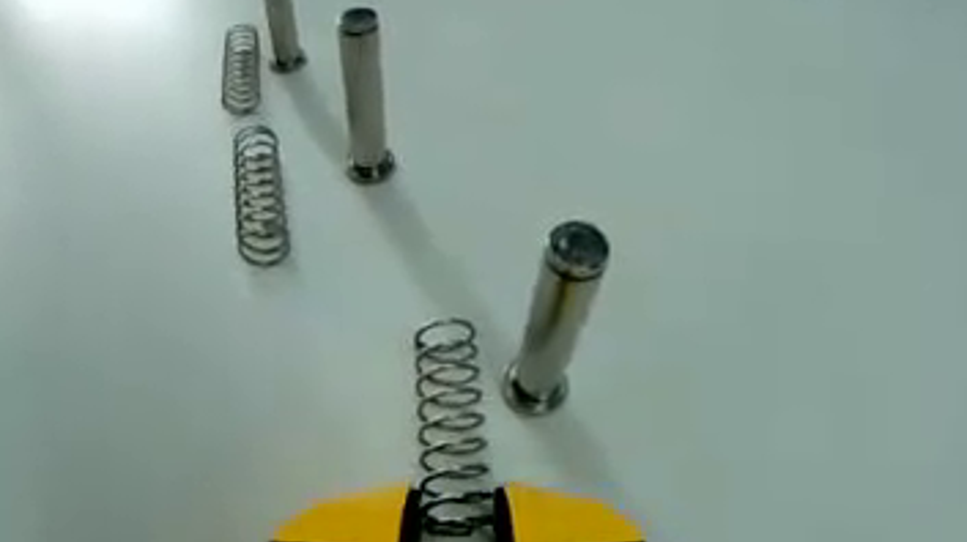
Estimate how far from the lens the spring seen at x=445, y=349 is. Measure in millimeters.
Depth: 148 millimeters.
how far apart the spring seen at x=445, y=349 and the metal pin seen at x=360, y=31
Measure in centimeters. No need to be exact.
Straight line: 9 centimeters.
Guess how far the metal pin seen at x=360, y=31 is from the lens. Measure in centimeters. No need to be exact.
Approximately 15 centimeters.
